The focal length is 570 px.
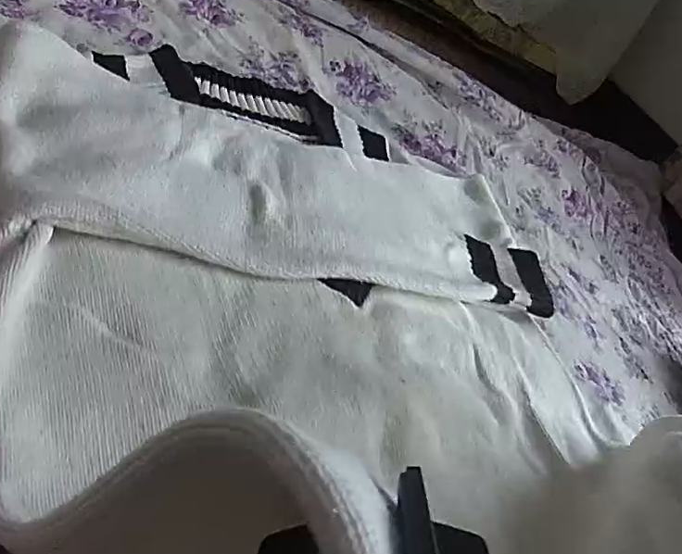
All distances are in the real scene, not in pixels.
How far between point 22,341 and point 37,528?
68 mm

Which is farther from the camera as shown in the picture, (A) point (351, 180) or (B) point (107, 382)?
(A) point (351, 180)

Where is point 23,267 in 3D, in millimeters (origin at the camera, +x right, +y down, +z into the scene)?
(-113, -6, 182)

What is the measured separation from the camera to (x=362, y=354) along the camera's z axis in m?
0.250

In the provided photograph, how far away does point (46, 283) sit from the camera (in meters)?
0.186

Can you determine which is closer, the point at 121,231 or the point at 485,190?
the point at 121,231

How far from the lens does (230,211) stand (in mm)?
268

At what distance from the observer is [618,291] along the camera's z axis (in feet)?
1.917

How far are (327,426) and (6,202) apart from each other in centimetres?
15.3

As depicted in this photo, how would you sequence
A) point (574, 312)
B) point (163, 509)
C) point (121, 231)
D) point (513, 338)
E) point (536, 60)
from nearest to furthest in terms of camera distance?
point (163, 509), point (121, 231), point (513, 338), point (574, 312), point (536, 60)

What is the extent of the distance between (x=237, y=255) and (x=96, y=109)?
11.2 centimetres

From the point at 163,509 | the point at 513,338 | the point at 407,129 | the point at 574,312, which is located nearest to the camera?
the point at 163,509

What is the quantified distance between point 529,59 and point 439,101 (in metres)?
0.416

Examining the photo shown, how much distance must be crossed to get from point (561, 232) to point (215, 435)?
569mm

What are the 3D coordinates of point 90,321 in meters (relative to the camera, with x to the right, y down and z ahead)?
(-0.088, 0.014, 0.186)

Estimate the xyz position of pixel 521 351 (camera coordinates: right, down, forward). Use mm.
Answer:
(112, 45, 341)

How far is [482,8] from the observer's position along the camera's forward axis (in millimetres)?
746

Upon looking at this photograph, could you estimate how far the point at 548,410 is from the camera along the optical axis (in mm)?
312

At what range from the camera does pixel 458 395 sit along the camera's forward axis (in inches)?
10.67

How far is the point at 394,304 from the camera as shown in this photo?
0.293 metres

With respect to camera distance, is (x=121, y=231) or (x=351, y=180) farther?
(x=351, y=180)

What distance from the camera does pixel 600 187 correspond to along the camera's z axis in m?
0.685

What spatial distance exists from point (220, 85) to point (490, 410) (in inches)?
11.16
